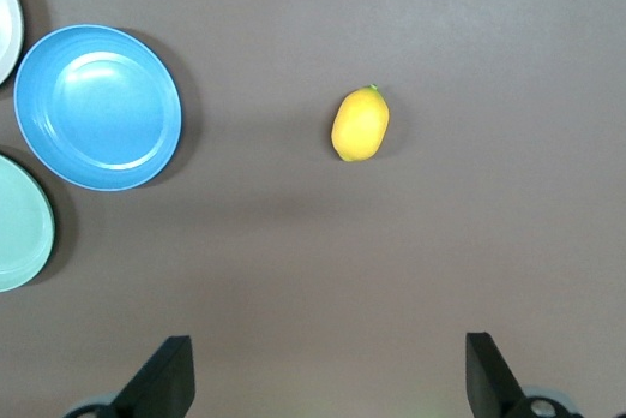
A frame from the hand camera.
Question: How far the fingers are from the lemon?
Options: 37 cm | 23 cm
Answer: 37 cm

